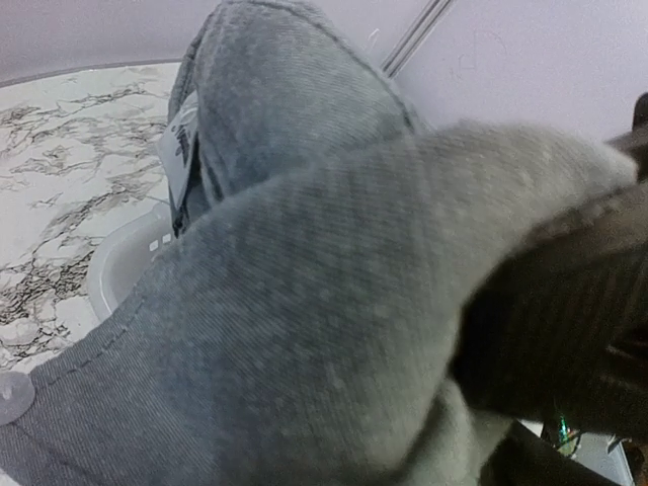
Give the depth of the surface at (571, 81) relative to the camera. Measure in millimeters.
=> About 468 millimeters.
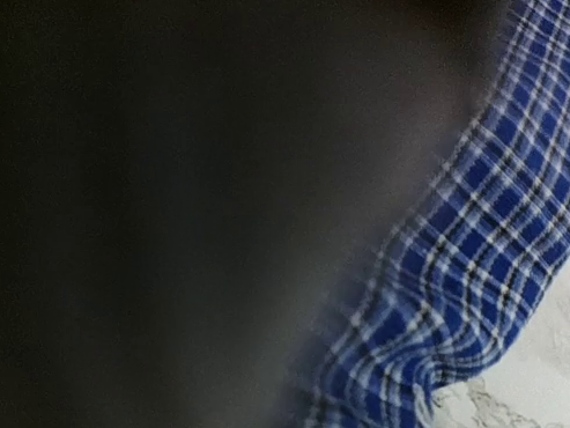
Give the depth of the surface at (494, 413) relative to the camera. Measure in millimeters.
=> About 104 millimeters.
